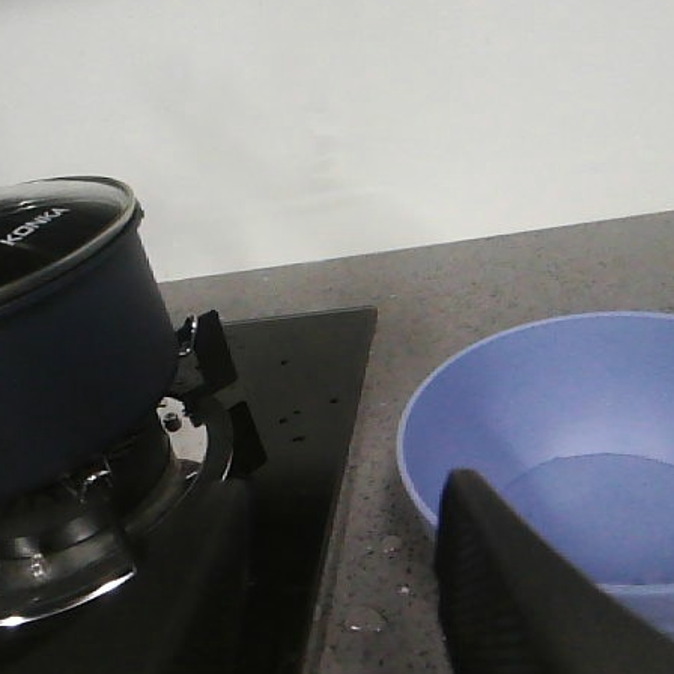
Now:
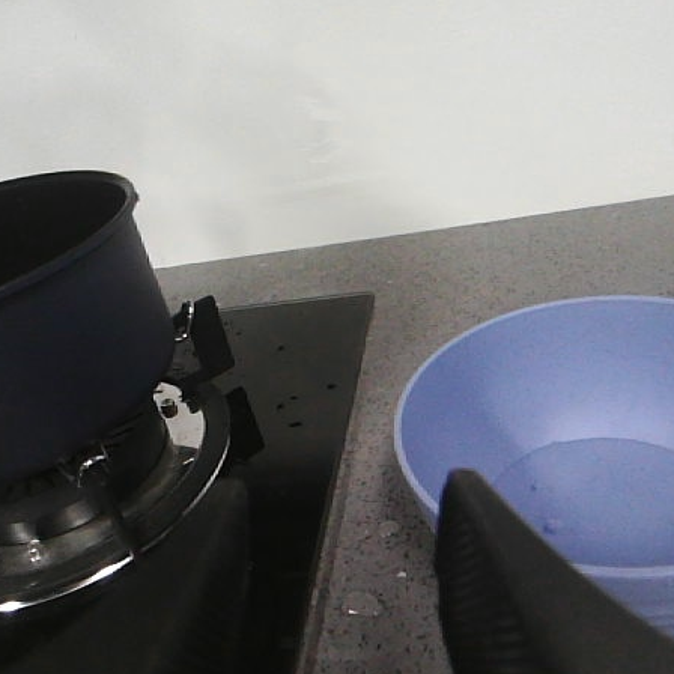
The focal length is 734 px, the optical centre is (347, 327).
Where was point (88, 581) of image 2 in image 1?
[90, 596]
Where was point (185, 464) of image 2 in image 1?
[188, 477]
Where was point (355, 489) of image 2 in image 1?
[358, 504]
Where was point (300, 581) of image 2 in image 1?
[302, 596]
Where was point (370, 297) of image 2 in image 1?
[373, 311]
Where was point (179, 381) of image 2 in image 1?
[182, 395]
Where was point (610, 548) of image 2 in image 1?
[612, 564]
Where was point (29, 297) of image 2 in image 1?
[34, 312]
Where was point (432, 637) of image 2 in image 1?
[434, 653]
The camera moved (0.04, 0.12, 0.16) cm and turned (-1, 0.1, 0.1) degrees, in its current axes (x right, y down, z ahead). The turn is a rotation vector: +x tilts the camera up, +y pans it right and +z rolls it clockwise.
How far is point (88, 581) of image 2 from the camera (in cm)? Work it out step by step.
Same point in image 1: (90, 596)
Lens distortion: small
With the camera's turn undone = (90, 596) rotated by (1, -0.1, -0.1) degrees = (91, 582)
Parallax in x = 91 - 88 = 3 px, too small to triangulate
Depth by eye ≈ 33.3 cm
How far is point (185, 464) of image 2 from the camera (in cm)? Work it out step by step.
Same point in image 1: (188, 477)
Lens distortion: small
With the camera's turn undone = (188, 477) rotated by (1, -0.1, -0.1) degrees = (187, 464)
Parallax in x = 187 - 185 = 2 px, too small to triangulate
Depth by eye ≈ 38.6 cm
